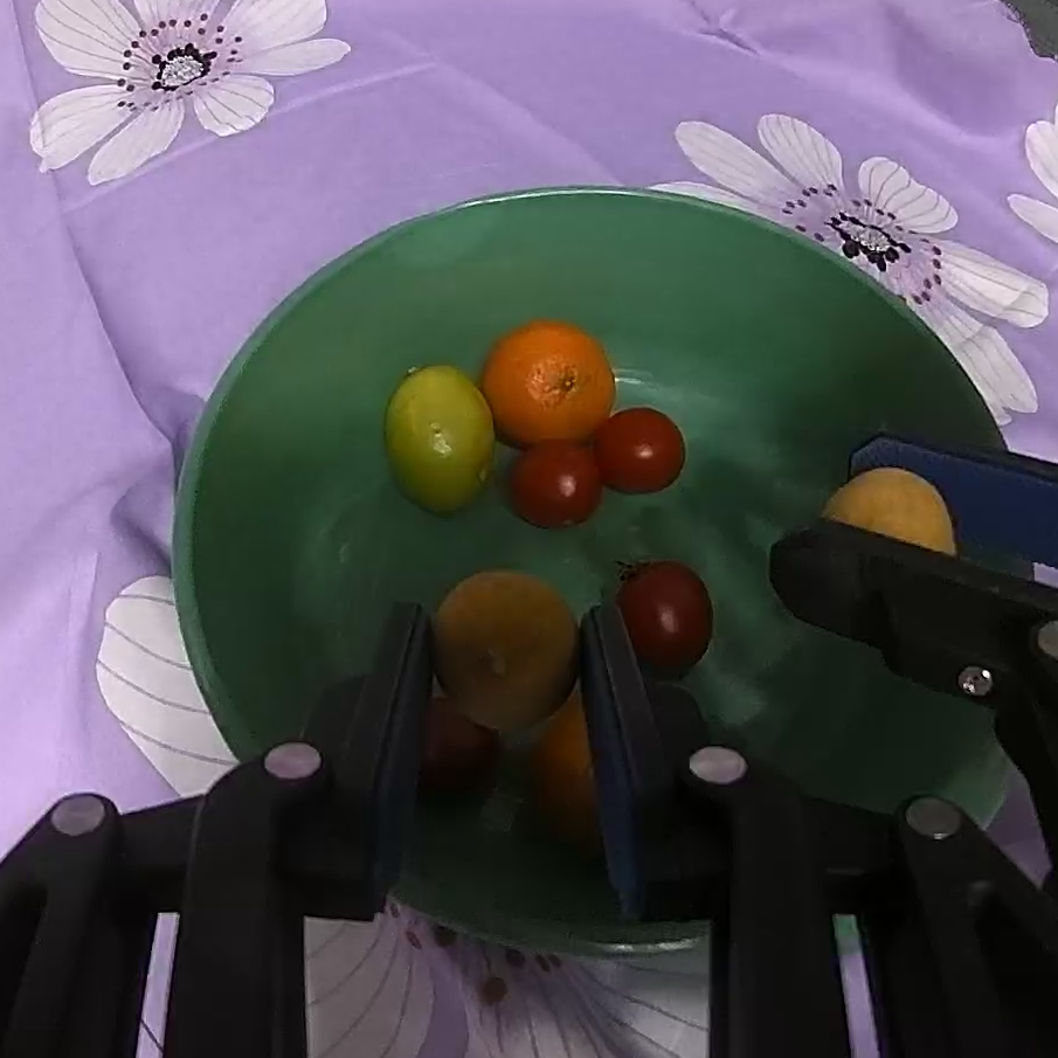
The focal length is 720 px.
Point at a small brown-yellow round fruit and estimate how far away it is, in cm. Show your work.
Pixel: (502, 624)
Opposite edges: (505, 571), (505, 730)
Span in pixels = 730 - 571 = 159 px
True span ≈ 2.6 cm
Distance = focal length * true span / span in pixels = 720 * 2.6 / 159 = 11.8 cm
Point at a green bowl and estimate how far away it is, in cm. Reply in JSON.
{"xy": [730, 324], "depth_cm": 23.0}
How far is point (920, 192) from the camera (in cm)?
38.7
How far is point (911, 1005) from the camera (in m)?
0.045
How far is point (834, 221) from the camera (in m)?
0.346
